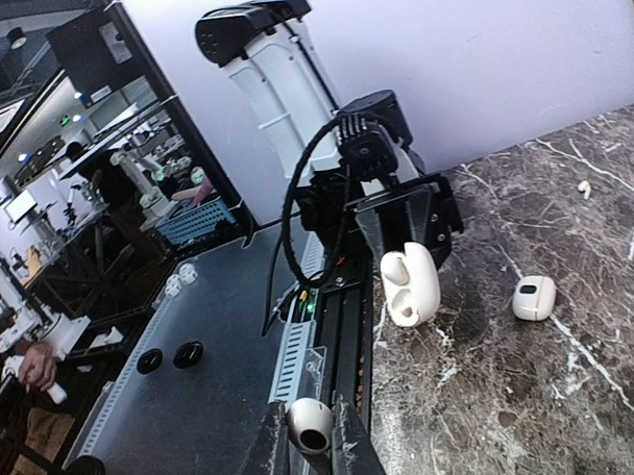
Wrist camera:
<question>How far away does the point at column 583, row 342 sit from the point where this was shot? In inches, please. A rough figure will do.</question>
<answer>It's about 10 in away.</answer>
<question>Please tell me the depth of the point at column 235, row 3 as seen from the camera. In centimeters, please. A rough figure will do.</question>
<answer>Close to 57 cm.</answer>
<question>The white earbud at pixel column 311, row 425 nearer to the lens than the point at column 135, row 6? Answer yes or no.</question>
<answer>Yes</answer>
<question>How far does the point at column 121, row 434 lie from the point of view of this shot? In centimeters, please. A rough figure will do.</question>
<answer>Roughly 44 cm from the viewpoint.</answer>
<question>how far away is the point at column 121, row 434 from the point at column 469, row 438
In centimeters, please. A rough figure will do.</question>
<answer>My estimate is 49 cm.</answer>
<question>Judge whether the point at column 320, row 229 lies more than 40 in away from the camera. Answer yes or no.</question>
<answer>No</answer>
